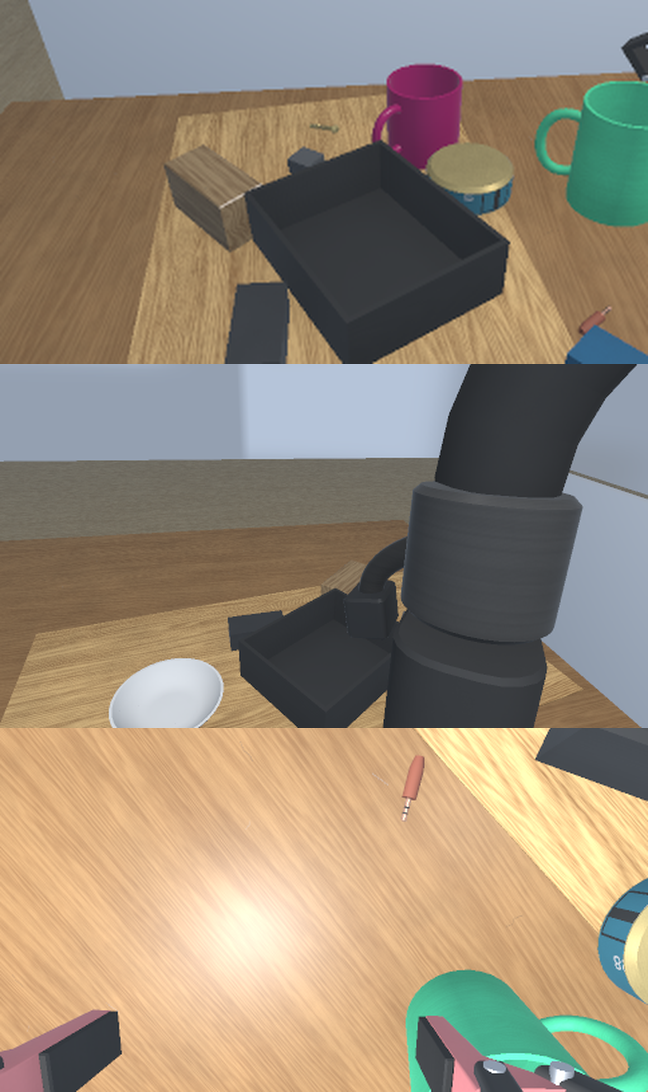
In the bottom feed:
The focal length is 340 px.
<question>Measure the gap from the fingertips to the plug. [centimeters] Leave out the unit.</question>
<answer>17.6</answer>
